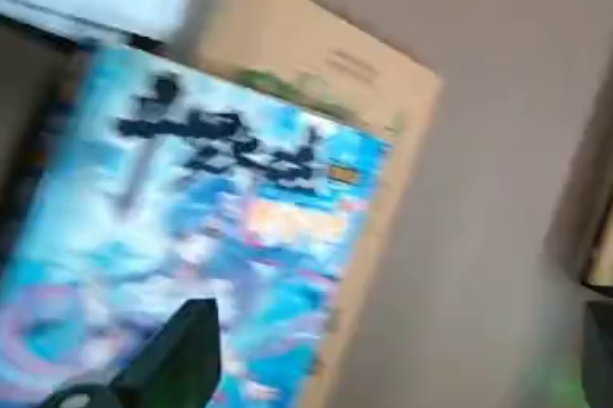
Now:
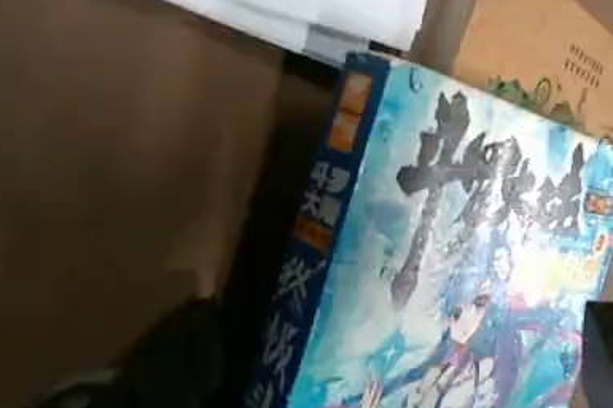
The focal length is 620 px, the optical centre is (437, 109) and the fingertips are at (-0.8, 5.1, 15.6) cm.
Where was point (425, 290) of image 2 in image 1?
[148, 214]
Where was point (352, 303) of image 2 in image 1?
[71, 211]
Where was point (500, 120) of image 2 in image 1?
[226, 97]
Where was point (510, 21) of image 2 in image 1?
[261, 27]
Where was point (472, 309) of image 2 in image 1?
[200, 237]
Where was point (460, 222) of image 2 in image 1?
[185, 168]
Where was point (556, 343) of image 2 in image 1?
[297, 280]
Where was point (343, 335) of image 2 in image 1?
[61, 233]
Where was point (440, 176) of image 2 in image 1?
[160, 130]
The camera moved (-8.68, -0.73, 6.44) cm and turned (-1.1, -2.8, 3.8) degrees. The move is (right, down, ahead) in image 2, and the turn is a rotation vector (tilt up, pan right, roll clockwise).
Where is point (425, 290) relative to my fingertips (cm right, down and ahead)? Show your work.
Match in image 1: (148, 214)
Lens distortion: small
Corrected for the turn = (148, 214) rotated by (1.1, 2.8, -3.8) degrees = (192, 217)
Disparity in x = 192 − 425 = -233 px
Pixels from centre = 192 − 437 = -245 px
Depth = (focal length × move right − pixels from centre × move ahead) ÷ disparity = (620 × (-8.68) − (-245) × 6.44) ÷ (-233) = (-5381.6 − (-1577.8)) ÷ (-233) = -3803.8 ÷ (-233) = 16.3 cm
Right of the camera = (x − centre x) × depth ÷ focal length = (425 − 437) × 16.3 ÷ 620 = -0.3 cm
Down from the camera = (y − centre y) × depth ÷ focal length = (290 − 109) × 16.3 ÷ 620 = 4.8 cm
Offset = (right, down, depth) − fingertips = (-0.3, 4.8, 16.3) − (-0.8, 5.1, 15.6) = (0.5, -0.3, 0.7) cm
Would the fingertips close on that exact spot? maybe
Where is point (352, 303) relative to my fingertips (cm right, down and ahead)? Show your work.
Match in image 1: (71, 211)
Lens distortion: small
Corrected for the turn = (71, 211) rotated by (1.1, 2.8, -3.8) degrees = (119, 219)
Disparity in x = 119 − 352 = -233 px
Pixels from centre = 119 − 437 = -318 px
Depth = (focal length × move right − pixels from centre × move ahead) ÷ disparity = (620 × (-8.68) − (-318) × 6.44) ÷ (-233) = (-5381.6 − (-2047.92)) ÷ (-233) = -3333.68 ÷ (-233) = 14.3 cm
Right of the camera = (x − centre x) × depth ÷ focal length = (352 − 437) × 14.3 ÷ 620 = -2.0 cm
Down from the camera = (y − centre y) × depth ÷ focal length = (303 − 109) × 14.3 ÷ 620 = 4.5 cm
Offset = (right, down, depth) − fingertips = (-2.0, 4.5, 14.3) − (-0.8, 5.1, 15.6) = (-1.2, -0.6, -1.3) cm
Would the fingertips close on that exact spot? yes
